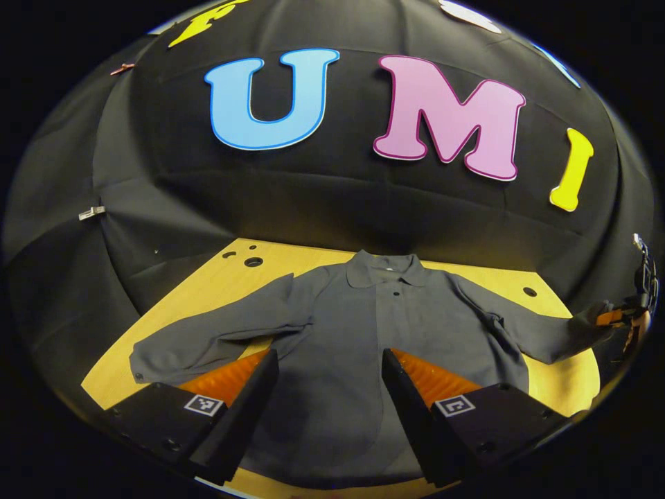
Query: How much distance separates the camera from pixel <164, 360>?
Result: Roughly 0.249 m.
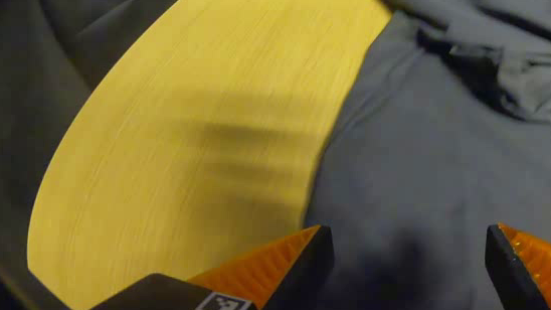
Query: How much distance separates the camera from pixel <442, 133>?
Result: Roughly 0.228 m.
